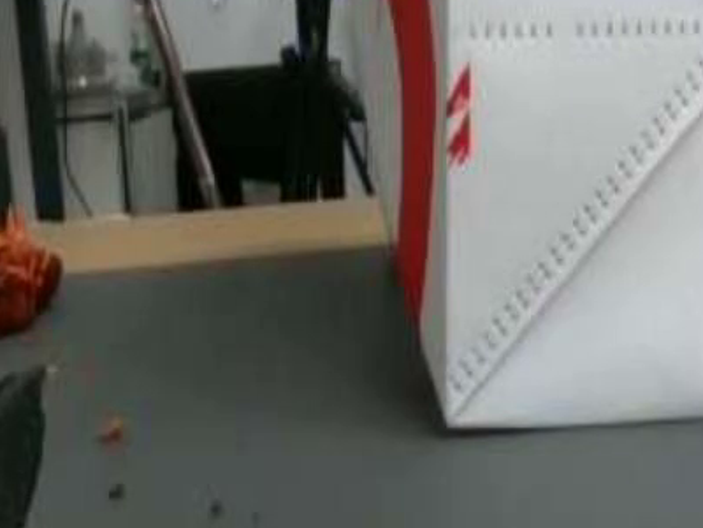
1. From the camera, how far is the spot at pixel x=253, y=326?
16.9 inches
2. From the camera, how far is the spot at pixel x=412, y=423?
11.7 inches
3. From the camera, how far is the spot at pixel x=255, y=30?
114.3 inches
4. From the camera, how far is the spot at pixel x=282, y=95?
109.4 inches
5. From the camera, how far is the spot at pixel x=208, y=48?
114.0 inches
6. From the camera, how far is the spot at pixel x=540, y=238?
10.9 inches
